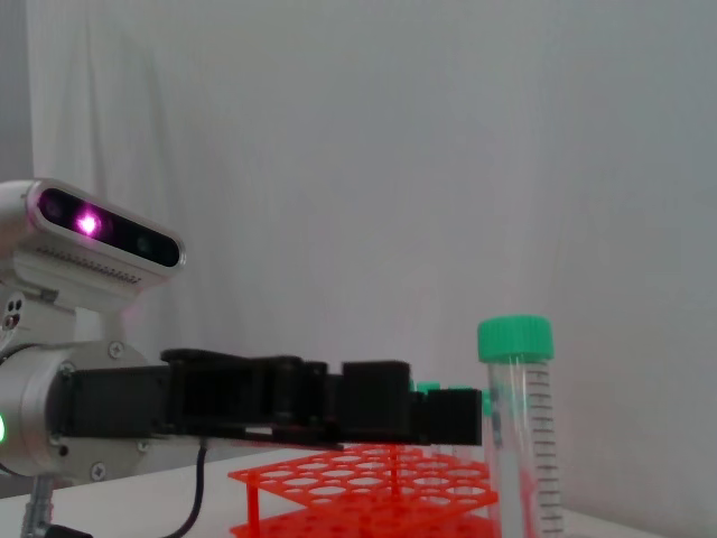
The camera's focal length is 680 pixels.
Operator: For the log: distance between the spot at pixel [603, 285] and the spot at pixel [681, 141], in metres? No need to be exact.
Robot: 0.13 metres.
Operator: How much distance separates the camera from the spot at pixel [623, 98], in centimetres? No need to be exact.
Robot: 56 centimetres.
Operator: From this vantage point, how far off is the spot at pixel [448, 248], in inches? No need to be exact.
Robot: 28 inches.
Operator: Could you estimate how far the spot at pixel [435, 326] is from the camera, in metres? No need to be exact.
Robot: 0.73 metres.
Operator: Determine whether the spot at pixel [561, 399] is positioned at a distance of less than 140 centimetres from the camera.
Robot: Yep.
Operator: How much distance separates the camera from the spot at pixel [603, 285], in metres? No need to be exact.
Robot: 0.58 metres.
